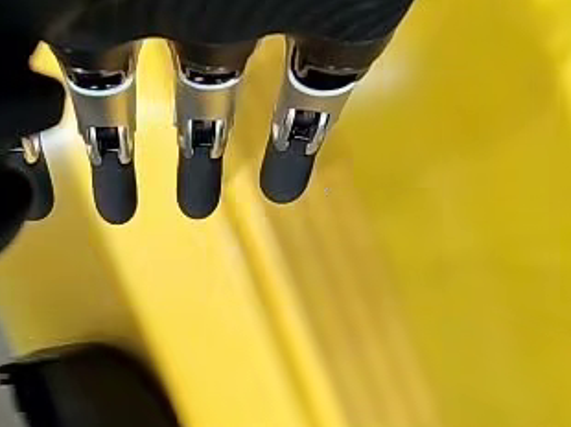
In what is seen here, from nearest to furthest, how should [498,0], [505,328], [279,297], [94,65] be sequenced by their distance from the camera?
[94,65] → [279,297] → [498,0] → [505,328]

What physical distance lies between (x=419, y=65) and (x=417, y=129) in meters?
0.055

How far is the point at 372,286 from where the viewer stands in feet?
0.652

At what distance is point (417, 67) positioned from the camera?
563 mm

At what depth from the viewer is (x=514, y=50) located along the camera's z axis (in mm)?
495

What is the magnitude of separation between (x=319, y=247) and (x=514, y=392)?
17.83 inches

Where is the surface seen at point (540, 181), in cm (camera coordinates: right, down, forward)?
(19.2, -2.1, 50.2)

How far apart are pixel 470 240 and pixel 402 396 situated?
15.24 inches

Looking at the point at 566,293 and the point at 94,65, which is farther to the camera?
the point at 566,293

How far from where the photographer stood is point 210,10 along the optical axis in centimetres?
8.2

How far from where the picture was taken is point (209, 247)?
0.639 ft

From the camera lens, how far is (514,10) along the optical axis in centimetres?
48.8

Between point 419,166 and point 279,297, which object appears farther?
point 419,166

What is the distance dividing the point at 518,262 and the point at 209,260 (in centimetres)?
39.9

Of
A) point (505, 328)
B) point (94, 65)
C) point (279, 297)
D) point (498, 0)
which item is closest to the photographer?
point (94, 65)

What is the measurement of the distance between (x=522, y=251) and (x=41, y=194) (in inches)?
18.21

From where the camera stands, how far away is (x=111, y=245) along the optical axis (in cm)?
25.8

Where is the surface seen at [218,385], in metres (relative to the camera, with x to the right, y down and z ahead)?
(-0.025, 0.066, 0.217)

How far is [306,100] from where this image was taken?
0.130 m

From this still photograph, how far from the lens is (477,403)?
60.1 centimetres

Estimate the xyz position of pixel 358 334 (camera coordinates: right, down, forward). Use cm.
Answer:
(2.3, 3.9, 19.2)

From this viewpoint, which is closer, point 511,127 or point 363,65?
point 363,65

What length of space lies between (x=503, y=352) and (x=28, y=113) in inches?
22.48
